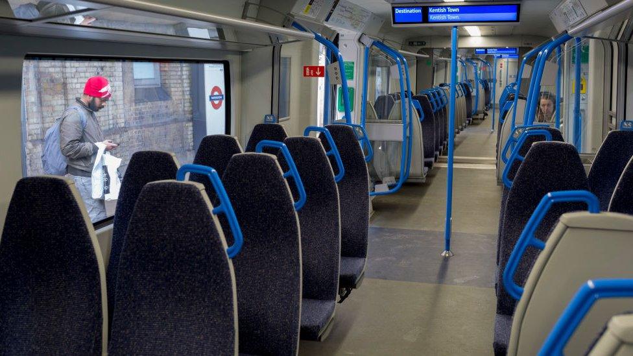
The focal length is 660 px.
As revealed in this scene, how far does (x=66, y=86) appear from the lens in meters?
3.37

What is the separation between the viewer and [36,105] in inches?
124

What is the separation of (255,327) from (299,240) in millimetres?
411

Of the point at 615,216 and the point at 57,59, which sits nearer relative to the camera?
the point at 615,216

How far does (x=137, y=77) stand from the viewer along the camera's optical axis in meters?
4.04

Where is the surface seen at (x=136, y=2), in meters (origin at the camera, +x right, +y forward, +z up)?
(-0.61, 2.23, 0.59)

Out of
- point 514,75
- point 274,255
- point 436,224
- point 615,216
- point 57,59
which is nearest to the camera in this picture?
point 615,216

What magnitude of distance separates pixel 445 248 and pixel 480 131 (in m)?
11.8

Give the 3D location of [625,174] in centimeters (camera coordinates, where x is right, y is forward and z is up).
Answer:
(118, 253, 1)

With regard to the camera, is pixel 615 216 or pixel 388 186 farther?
pixel 388 186

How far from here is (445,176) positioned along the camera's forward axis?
9.79 metres

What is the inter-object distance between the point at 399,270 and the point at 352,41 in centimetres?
337

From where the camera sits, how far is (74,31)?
9.62ft

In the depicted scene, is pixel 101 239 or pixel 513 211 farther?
pixel 101 239

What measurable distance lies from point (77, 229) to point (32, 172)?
1335 mm

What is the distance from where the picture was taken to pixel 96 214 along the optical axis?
12.0ft

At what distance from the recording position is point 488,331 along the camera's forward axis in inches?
152

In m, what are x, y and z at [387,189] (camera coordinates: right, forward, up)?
(0.78, 7.25, -0.13)

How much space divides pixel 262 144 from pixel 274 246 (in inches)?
34.6

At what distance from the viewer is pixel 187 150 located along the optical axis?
4.84 meters

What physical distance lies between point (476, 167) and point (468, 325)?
692cm

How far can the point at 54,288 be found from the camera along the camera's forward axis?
6.75 ft

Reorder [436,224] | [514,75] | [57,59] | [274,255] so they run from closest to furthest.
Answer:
[274,255]
[57,59]
[436,224]
[514,75]
